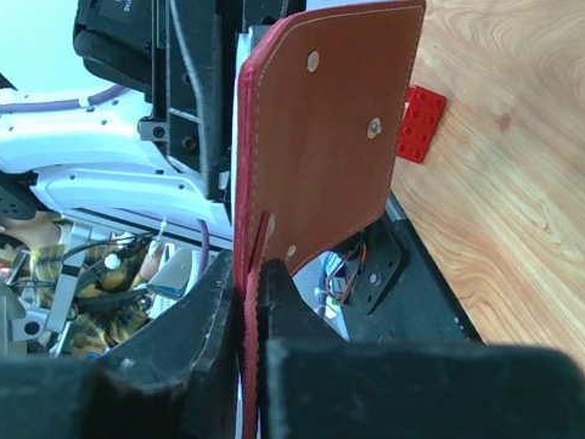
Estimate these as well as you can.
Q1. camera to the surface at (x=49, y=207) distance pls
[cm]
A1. ~52.0 centimetres

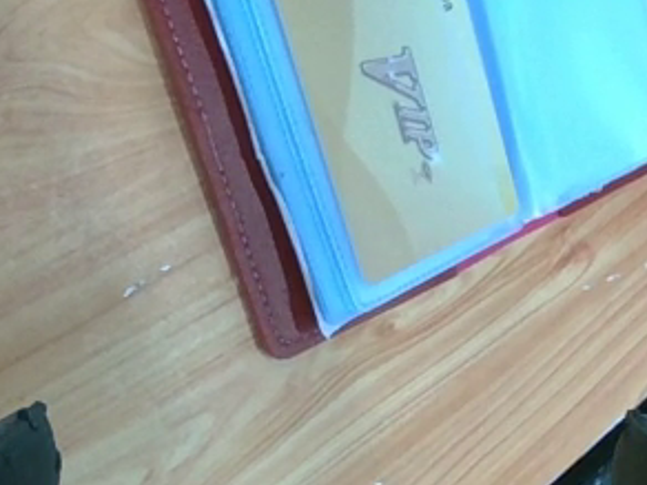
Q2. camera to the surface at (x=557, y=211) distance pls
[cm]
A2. ~27.4 centimetres

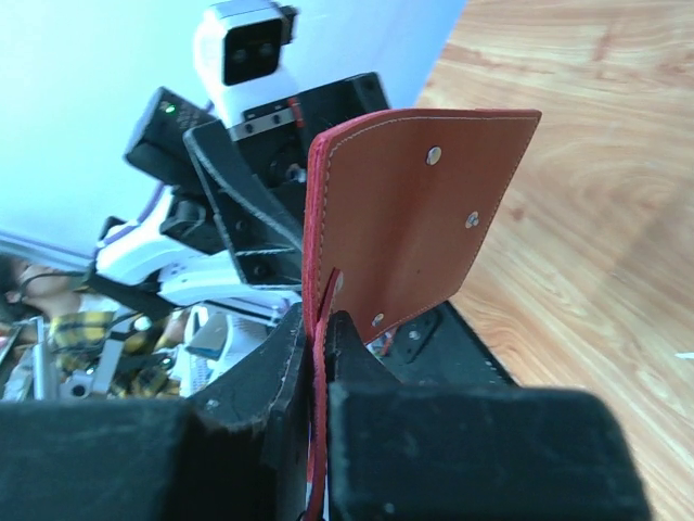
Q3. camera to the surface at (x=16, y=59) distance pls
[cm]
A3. ~63.0 centimetres

